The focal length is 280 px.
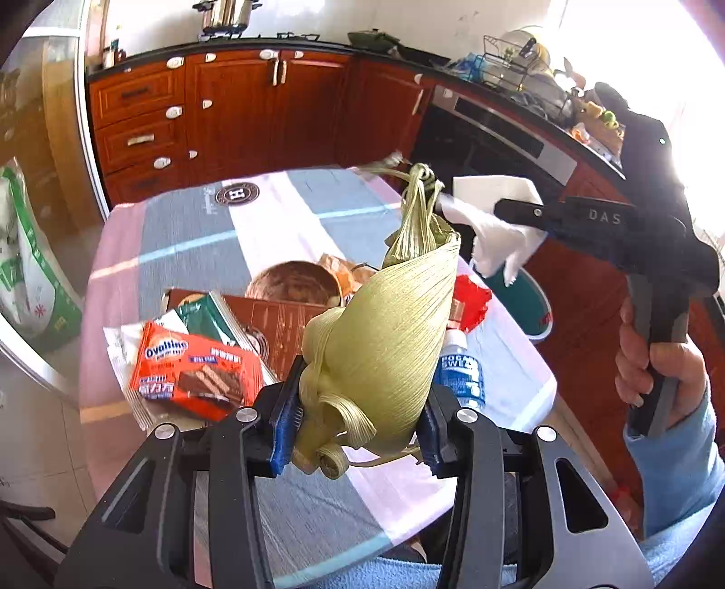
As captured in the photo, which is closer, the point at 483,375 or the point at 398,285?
the point at 398,285

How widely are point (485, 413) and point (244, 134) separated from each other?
1.36m

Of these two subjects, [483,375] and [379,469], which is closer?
[379,469]

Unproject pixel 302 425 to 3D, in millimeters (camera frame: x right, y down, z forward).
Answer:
(-19, 48, 92)

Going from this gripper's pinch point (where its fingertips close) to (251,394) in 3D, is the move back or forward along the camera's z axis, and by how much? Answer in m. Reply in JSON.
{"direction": "forward", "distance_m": 0.048}

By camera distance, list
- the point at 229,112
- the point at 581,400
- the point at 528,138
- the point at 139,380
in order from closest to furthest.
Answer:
the point at 139,380
the point at 528,138
the point at 581,400
the point at 229,112

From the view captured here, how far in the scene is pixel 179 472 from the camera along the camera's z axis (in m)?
0.05

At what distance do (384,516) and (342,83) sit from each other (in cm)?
156.0

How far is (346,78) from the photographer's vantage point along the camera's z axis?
43.09 inches

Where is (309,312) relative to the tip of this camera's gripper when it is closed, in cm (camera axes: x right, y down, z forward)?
(-4.1, -1.7, 12.7)

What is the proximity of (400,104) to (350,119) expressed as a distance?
15.25 inches

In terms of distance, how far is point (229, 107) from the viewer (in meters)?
0.92

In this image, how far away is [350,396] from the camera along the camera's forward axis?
82mm

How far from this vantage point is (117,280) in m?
0.28

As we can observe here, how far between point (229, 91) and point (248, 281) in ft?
3.51

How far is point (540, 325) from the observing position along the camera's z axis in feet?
1.71

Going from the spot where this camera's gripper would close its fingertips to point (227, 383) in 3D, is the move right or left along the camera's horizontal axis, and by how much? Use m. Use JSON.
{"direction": "left", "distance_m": 0.086}

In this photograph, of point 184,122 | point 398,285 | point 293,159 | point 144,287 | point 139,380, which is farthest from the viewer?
point 293,159

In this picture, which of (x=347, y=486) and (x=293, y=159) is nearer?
(x=347, y=486)

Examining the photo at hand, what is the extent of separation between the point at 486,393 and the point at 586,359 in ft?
2.40

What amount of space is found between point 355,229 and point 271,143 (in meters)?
1.06

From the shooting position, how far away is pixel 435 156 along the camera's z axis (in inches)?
37.95

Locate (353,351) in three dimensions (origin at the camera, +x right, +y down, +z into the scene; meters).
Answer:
(0.000, 0.018, 0.084)

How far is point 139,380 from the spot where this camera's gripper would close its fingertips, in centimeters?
14.8

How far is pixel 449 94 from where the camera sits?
0.79 metres

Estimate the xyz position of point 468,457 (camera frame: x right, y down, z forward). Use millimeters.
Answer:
(29, 42, 58)

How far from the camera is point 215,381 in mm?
164
